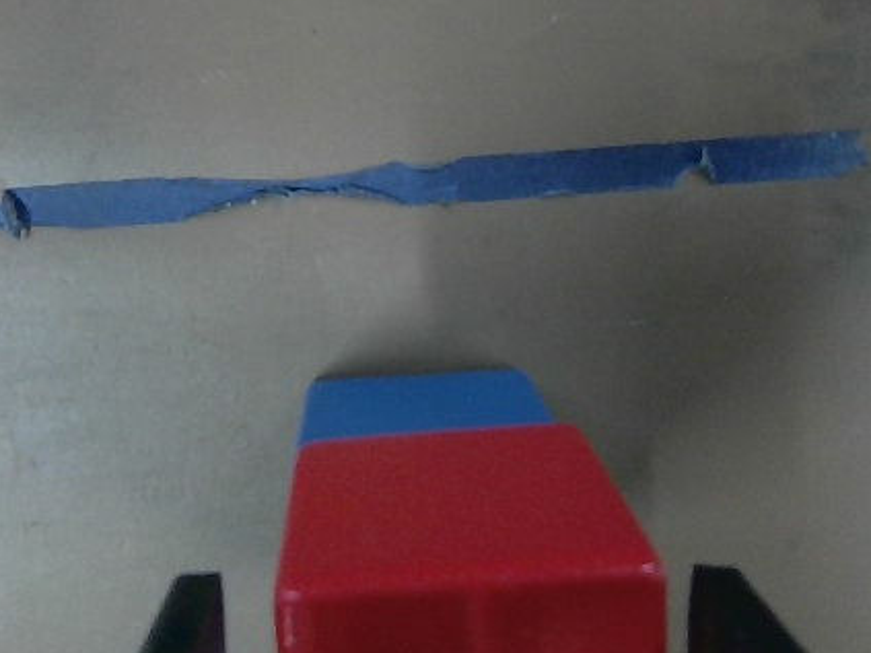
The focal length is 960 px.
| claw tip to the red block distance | 0.04 m |
